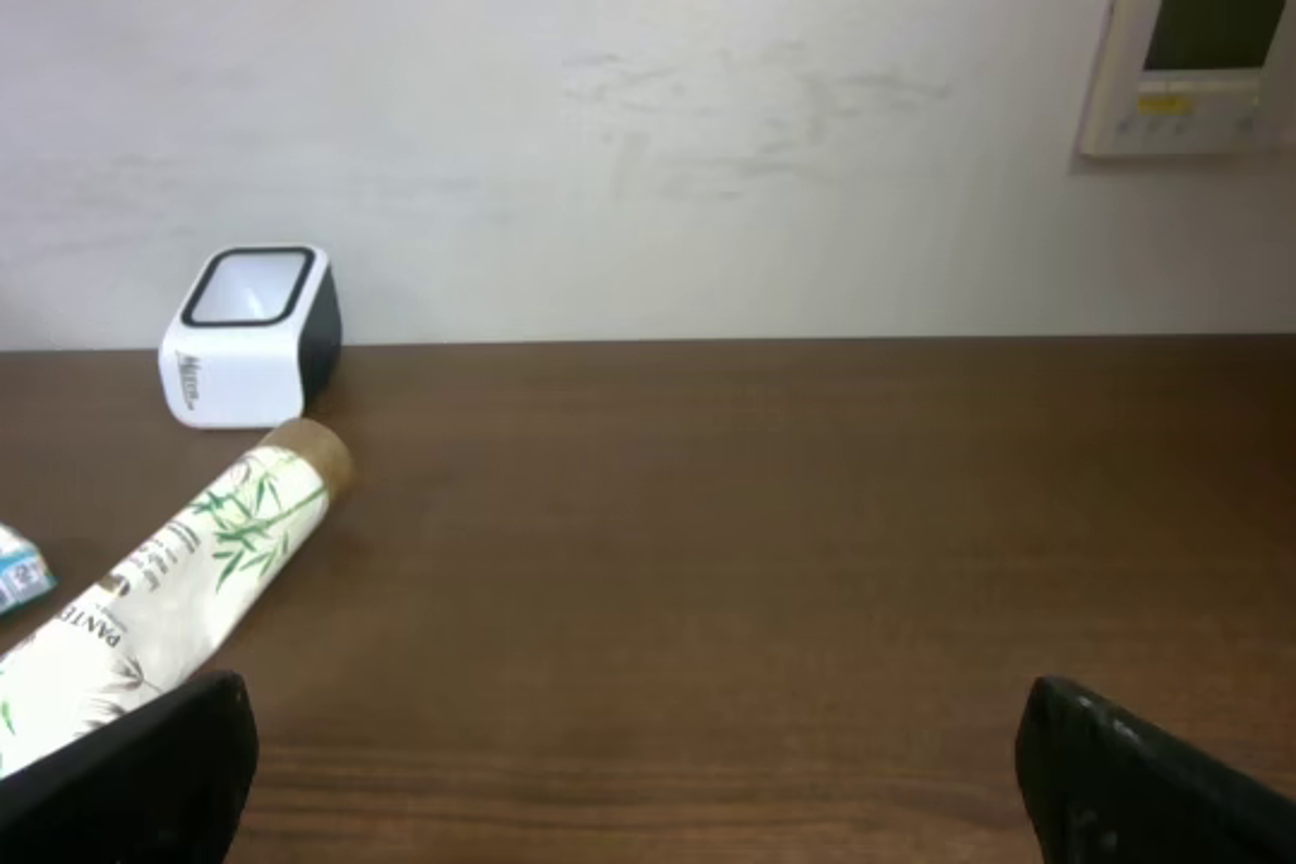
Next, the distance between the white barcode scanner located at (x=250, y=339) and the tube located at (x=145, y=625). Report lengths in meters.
0.24
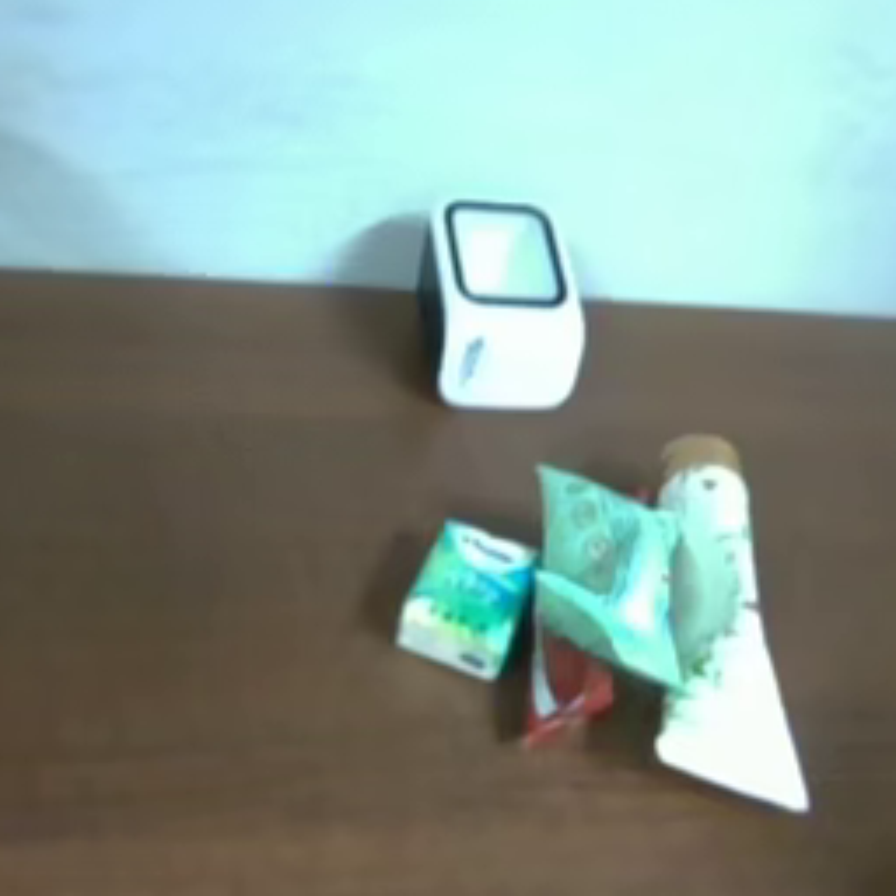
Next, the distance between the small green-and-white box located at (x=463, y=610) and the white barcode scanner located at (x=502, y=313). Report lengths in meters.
0.22
